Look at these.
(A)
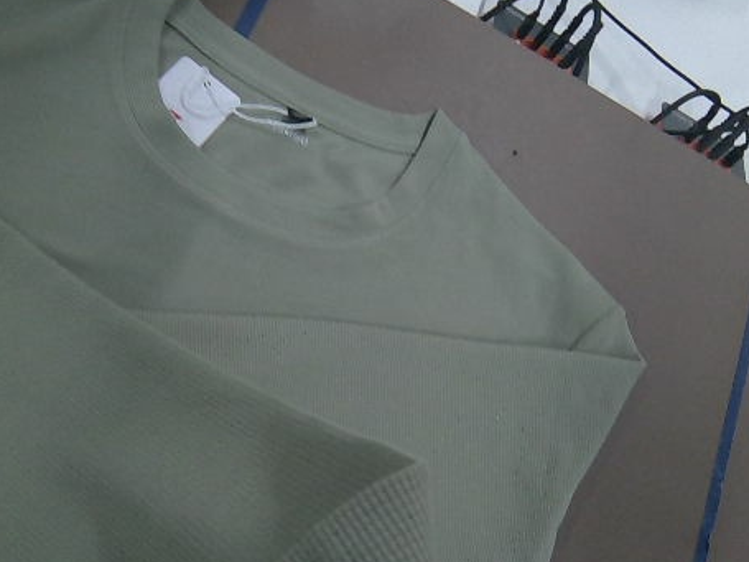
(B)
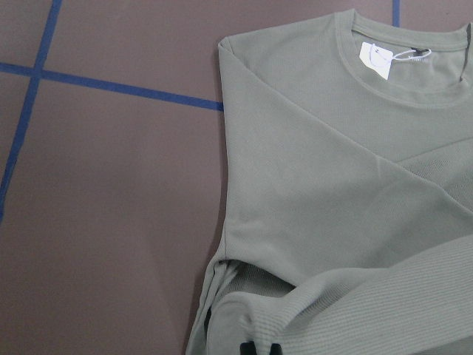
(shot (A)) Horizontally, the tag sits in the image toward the left.
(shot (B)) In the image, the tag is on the right.
